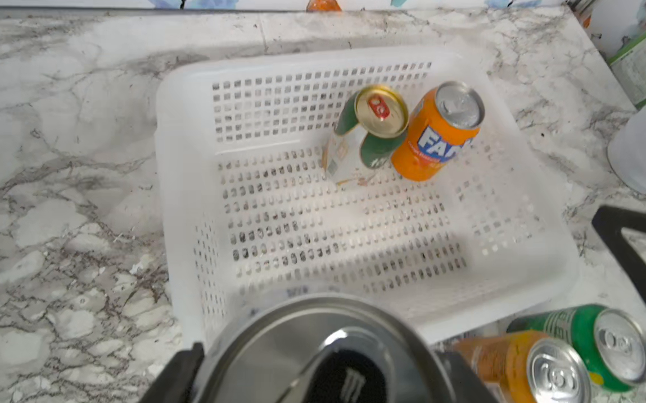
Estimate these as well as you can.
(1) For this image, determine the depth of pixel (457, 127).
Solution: 36.0 cm
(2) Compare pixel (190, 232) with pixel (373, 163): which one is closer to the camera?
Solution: pixel (190, 232)
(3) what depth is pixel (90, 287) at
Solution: 34.9 cm
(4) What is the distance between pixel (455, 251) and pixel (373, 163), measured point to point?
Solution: 15.4 cm
